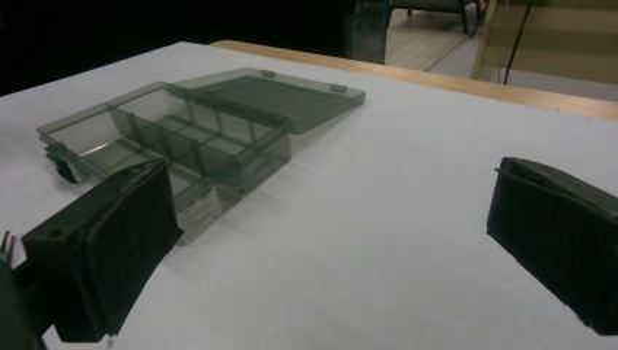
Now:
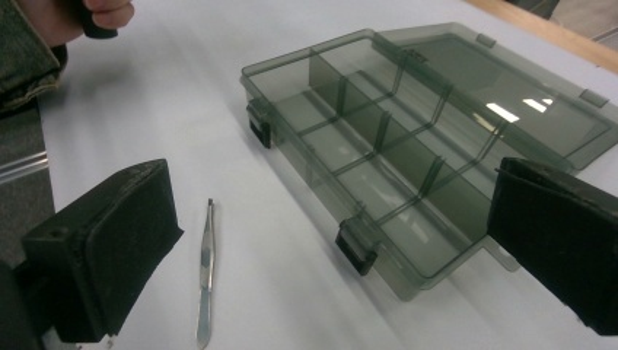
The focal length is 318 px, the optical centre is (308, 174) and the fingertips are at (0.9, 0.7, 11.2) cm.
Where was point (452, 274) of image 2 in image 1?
[223, 218]
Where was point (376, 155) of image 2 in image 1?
[173, 163]
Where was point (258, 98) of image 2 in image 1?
[53, 145]
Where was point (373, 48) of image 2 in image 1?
[171, 95]
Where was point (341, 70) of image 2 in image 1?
[149, 118]
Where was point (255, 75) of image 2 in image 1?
[55, 132]
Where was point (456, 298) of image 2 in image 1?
[226, 232]
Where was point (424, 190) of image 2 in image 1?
[208, 173]
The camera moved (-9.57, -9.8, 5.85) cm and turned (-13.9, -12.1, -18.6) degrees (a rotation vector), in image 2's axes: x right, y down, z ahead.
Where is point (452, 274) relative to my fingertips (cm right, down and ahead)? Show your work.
Same point in image 1: (223, 218)
Lens distortion: small
Without the rotation = (223, 218) rotated by (13.9, 12.1, 18.6) degrees = (294, 123)
Shift in x = 294 − 452 = -158 px
Pixels from centre = 294 − 308 = -14 px
Depth = (focal length × move right − pixels from centre × move ahead) ÷ shift = (318 × (-9.57) − (-14) × 5.85) ÷ (-158) = (-3043.26 − (-81.9)) ÷ (-158) = -2961.36 ÷ (-158) = 18.7 cm
Right of the camera = (x − centre x) × depth ÷ focal length = (452 − 308) × 18.7 ÷ 318 = 8.5 cm
Down from the camera = (y − centre y) × depth ÷ focal length = (274 − 174) × 18.7 ÷ 318 = 5.9 cm
From the fingertips = (right, down, depth) − fingertips = (8.5, 5.9, 18.7) − (0.9, 0.7, 11.2) = (7.6, 5.2, 7.5) cm
Between the fingers? no
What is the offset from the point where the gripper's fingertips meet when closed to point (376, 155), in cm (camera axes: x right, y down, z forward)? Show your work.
Same point in image 1: (173, 163)
Lens distortion: small
Without the rotation = (173, 163) rotated by (13.9, 12.1, 18.6) degrees = (264, 56)
Shift in x = 264 − 376 = -112 px
Pixels from centre = 264 − 308 = -44 px
Depth = (focal length × move right − pixels from centre × move ahead) ÷ shift = (318 × (-9.57) − (-44) × 5.85) ÷ (-112) = (-3043.26 − (-257.4)) ÷ (-112) = -2785.86 ÷ (-112) = 24.9 cm
Right of the camera = (x − centre x) × depth ÷ focal length = (376 − 308) × 24.9 ÷ 318 = 5.3 cm
Down from the camera = (y − centre y) × depth ÷ focal length = (155 − 174) × 24.9 ÷ 318 = -1.5 cm
From the fingertips = (right, down, depth) − fingertips = (5.3, -1.5, 24.9) − (0.9, 0.7, 11.2) = (4.4, -2.2, 13.7) cm
Between the fingers? no
